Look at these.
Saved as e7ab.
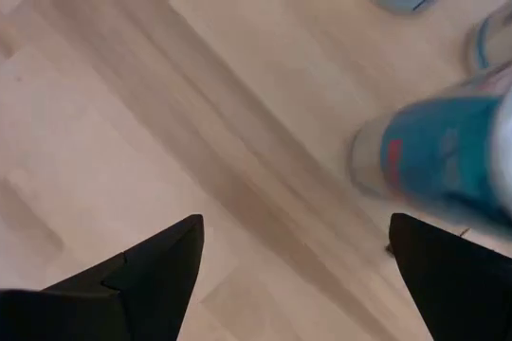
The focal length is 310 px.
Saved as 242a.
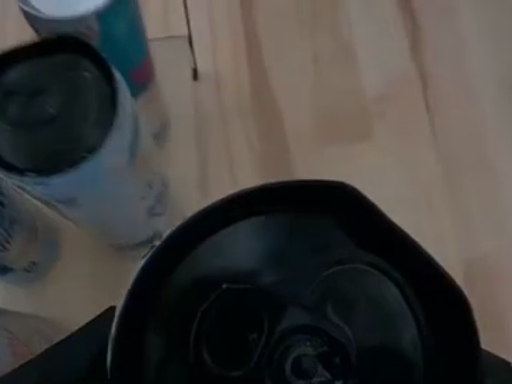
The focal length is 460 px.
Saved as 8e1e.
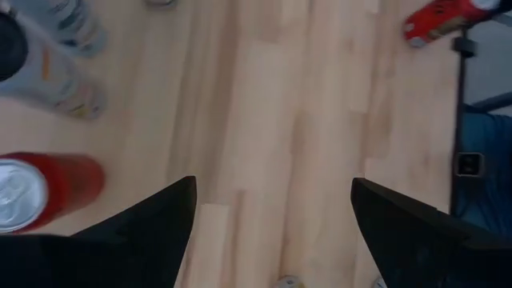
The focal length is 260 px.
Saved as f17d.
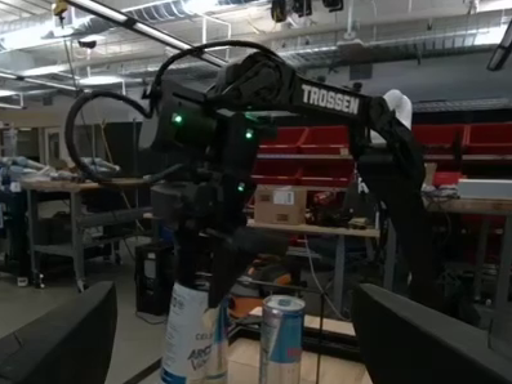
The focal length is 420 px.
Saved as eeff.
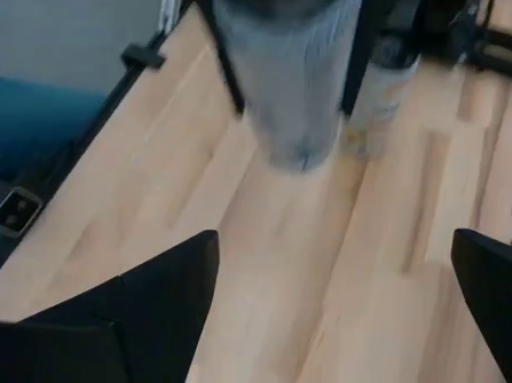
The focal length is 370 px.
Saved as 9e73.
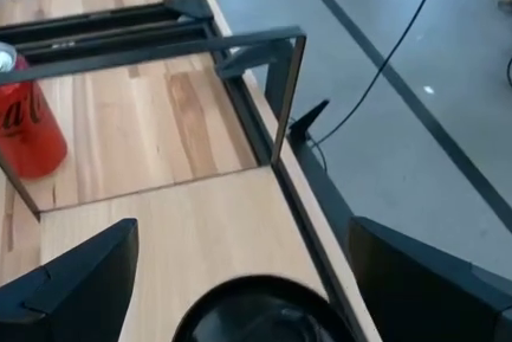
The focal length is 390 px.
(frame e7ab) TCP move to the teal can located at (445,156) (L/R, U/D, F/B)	5 centimetres right / 2 centimetres up / 0 centimetres forward
